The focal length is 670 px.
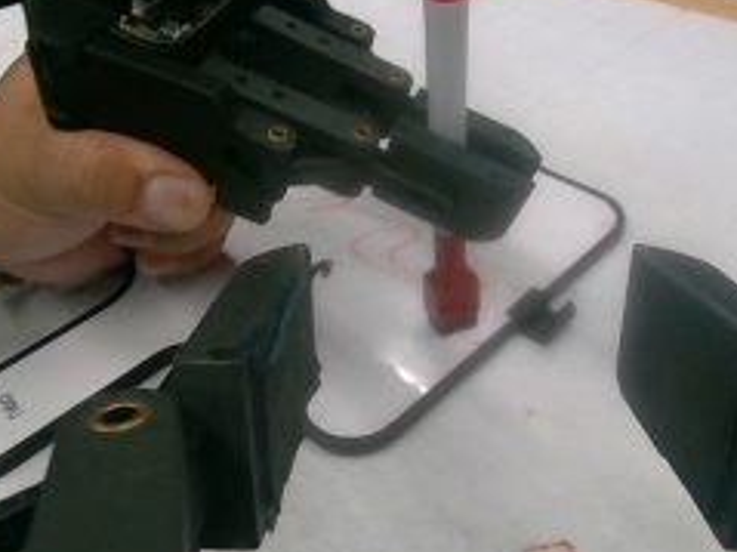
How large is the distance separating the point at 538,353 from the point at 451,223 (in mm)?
67

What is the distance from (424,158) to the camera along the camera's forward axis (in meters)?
0.17

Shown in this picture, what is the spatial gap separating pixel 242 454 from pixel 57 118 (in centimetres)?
13.4

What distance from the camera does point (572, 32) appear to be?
40.4 centimetres

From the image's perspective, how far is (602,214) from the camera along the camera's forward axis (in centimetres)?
27.2

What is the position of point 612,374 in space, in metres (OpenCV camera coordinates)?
(0.081, 0.033, 0.216)

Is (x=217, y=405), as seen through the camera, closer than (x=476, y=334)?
Yes

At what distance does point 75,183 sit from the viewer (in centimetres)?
17.7

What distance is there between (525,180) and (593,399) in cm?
7.8

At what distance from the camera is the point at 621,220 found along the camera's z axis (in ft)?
0.88

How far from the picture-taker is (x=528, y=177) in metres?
0.18

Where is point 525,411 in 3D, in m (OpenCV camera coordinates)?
(0.050, 0.043, 0.209)

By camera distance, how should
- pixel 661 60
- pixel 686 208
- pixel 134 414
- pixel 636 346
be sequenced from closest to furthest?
1. pixel 134 414
2. pixel 636 346
3. pixel 686 208
4. pixel 661 60

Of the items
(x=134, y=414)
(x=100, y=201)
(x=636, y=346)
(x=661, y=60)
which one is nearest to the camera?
(x=134, y=414)

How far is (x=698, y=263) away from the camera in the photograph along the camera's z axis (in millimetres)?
92

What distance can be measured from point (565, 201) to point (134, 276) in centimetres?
17.9

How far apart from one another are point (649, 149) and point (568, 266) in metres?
0.10

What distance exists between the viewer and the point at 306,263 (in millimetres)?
99

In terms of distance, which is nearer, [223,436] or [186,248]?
[223,436]

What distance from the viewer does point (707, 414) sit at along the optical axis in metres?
0.08

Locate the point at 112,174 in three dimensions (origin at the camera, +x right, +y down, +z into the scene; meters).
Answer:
(-0.064, -0.026, 0.174)

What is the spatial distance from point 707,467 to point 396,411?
0.14 meters

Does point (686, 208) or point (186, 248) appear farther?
point (686, 208)
